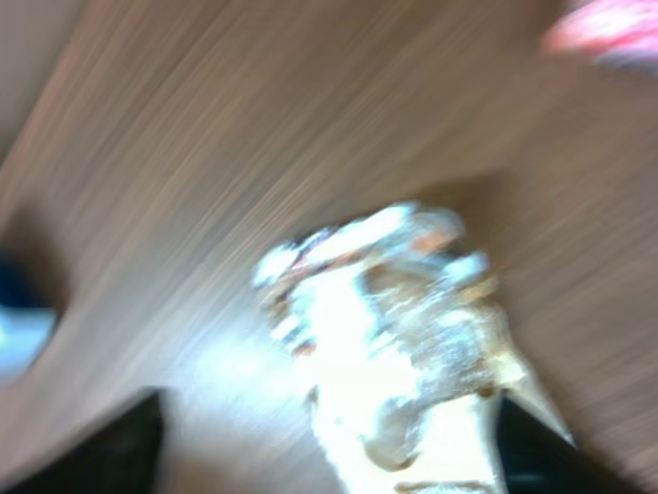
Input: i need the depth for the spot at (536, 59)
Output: 0.242 m
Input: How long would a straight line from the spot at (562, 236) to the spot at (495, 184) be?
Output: 0.046 m
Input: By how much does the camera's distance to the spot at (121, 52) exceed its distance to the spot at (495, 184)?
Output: 0.104 m
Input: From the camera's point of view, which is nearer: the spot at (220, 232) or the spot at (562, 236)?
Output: the spot at (562, 236)
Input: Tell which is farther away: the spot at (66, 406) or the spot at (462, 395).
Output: the spot at (66, 406)
